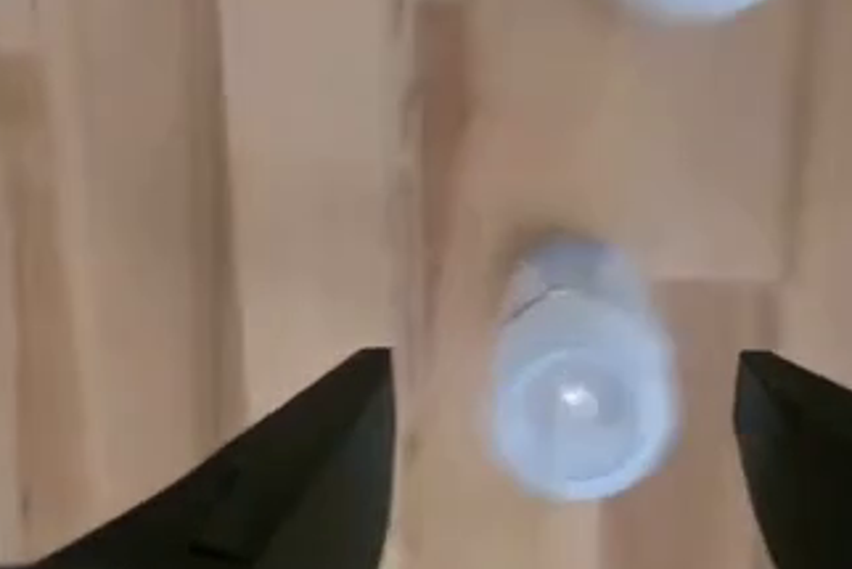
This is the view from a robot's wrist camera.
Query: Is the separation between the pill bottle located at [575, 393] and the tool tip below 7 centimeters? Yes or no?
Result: yes
